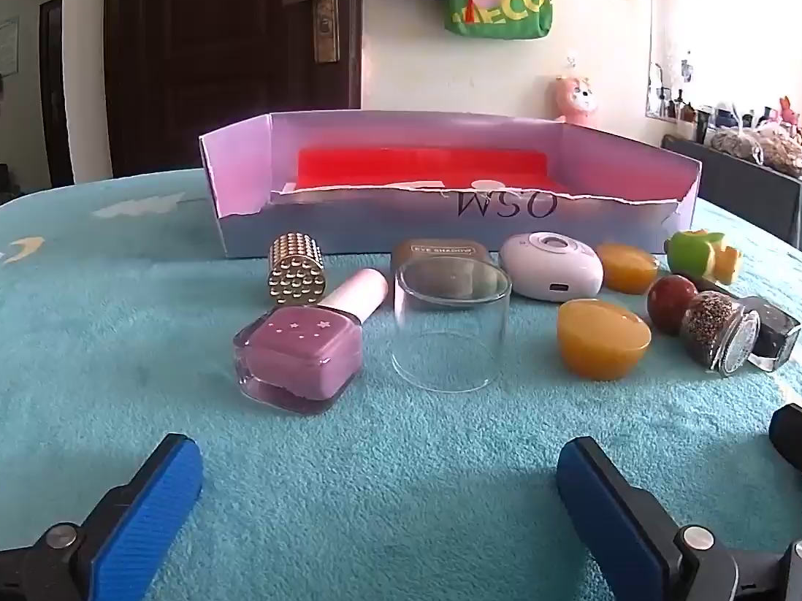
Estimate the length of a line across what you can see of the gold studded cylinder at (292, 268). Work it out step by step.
Actual size ≈ 2.3 cm
Opposite edges: (269, 268), (323, 268)
Size in pixels = 323 − 269 = 54 px
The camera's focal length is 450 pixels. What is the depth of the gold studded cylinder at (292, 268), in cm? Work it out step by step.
Distance from the camera = focal length × actual size / size in pixels = 450 × 2.3 / 54 = 19.2 cm
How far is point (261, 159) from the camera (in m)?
0.362
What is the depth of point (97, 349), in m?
0.159
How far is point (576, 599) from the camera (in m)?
0.076
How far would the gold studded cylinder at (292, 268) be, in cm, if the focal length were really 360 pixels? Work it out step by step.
Distance from the camera = focal length × actual size / size in pixels = 360 × 2.3 / 54 = 15.3 cm
